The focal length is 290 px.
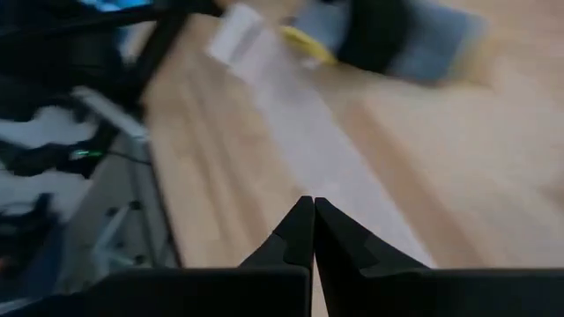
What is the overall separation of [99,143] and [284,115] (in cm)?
55.1

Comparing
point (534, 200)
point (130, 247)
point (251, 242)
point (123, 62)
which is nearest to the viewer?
point (534, 200)

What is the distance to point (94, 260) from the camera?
2.128m

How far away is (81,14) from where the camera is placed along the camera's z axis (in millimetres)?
459

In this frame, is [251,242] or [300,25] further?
[251,242]

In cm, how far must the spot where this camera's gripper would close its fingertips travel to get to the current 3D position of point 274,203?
23.0

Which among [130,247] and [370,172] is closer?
[370,172]

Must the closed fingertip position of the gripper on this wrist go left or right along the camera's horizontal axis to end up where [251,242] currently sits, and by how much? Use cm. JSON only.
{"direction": "left", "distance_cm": 5.3}

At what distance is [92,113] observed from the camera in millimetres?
650

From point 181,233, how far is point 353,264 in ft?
1.410

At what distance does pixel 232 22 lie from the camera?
1.253 ft

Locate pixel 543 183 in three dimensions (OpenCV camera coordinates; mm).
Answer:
(175, 16, 193)

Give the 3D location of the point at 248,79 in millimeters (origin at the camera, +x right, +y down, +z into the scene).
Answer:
(-52, -110, 393)

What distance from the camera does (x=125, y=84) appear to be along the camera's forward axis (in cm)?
57.6

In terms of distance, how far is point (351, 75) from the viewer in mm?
295

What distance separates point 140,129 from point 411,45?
50.8cm

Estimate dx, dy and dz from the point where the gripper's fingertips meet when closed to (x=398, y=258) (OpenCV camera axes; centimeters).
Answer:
(1.4, 0.3, -4.7)

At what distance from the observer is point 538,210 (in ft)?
0.632

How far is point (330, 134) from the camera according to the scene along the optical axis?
30.1cm

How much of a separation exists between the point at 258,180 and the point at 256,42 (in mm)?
189

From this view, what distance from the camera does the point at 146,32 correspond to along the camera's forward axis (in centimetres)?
57.1

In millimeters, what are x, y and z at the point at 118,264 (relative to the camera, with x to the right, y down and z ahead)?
(-1226, 768, 2071)

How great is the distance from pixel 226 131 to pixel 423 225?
27.8 centimetres

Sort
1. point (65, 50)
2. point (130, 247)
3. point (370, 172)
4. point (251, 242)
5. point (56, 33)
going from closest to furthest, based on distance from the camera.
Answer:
1. point (370, 172)
2. point (251, 242)
3. point (56, 33)
4. point (65, 50)
5. point (130, 247)

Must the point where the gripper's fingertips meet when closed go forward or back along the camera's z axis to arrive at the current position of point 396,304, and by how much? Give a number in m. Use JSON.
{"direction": "back", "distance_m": 0.067}

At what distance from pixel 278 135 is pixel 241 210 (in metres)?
0.108

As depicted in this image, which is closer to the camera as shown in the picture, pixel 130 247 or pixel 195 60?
pixel 195 60
